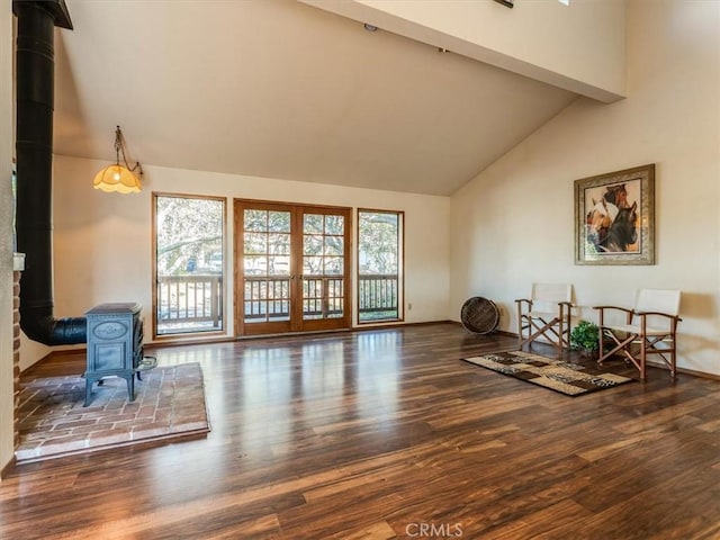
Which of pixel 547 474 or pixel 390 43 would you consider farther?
pixel 390 43

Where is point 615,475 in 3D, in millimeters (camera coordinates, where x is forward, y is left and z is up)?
(1979, -1409, -1131)

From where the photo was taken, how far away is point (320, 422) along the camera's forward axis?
2646 mm

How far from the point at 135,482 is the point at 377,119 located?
4498 millimetres

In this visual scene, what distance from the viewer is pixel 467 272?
22.5 feet

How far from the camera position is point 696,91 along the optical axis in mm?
3789

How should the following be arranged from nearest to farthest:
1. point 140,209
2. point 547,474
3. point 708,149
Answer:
1. point 547,474
2. point 708,149
3. point 140,209

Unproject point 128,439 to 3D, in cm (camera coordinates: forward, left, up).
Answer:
(235, 151, -111)

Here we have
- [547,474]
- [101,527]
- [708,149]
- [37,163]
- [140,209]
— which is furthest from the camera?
[140,209]

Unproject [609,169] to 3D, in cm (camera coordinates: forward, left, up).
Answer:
(459, -318, 129)

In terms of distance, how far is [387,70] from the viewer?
13.3 ft

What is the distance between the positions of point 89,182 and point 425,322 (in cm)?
581

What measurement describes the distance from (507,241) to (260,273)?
4126mm

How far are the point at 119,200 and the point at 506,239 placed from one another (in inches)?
231

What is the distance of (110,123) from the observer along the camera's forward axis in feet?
13.8

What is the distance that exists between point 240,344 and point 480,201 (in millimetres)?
4785

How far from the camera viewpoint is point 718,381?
11.7 ft

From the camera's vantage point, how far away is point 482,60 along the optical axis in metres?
3.54

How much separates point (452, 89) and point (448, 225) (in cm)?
323

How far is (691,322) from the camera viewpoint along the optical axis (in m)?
3.85

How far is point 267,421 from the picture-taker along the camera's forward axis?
2.66m

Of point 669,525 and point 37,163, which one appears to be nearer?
point 669,525

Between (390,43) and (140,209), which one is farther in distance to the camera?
(140,209)
